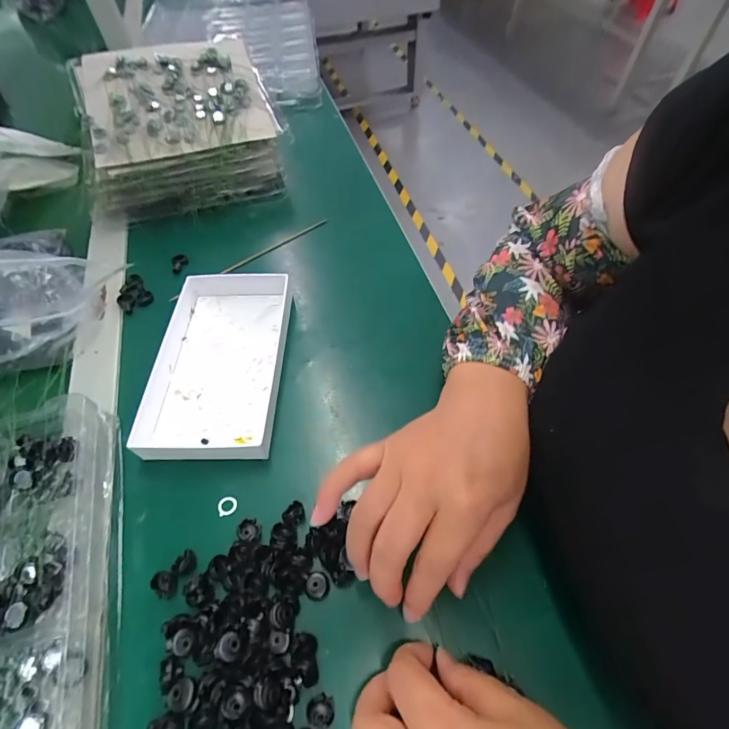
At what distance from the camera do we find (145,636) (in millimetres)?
252

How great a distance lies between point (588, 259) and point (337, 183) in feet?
1.199

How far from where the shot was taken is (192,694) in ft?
0.739

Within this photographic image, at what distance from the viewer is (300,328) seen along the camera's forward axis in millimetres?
392

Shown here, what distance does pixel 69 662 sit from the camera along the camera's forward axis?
235mm

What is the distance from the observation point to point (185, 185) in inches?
18.28

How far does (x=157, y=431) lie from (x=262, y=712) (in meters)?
0.206

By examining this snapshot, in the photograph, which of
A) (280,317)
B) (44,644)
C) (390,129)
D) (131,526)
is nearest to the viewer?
(44,644)

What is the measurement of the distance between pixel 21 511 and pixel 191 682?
16.4 centimetres

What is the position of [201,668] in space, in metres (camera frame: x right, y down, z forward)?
(-0.095, 0.178, 0.239)

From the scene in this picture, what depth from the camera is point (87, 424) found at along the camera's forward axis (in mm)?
306

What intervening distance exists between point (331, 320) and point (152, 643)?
0.286 m

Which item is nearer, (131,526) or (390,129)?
(131,526)

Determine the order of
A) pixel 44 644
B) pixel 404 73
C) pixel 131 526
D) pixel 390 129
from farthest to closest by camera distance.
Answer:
pixel 404 73
pixel 390 129
pixel 131 526
pixel 44 644

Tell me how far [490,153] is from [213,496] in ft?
7.897

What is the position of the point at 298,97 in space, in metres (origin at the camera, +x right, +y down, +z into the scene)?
(-0.104, -0.420, 0.642)

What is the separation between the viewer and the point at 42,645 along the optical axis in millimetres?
238

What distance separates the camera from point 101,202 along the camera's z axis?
453 millimetres

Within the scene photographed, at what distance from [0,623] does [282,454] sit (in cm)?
18.5

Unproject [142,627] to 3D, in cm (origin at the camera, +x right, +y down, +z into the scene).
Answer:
(-13.9, 16.5, 25.5)

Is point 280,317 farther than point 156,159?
No

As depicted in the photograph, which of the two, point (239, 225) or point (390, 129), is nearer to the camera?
point (239, 225)

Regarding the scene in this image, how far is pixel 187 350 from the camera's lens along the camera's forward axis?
0.370 metres
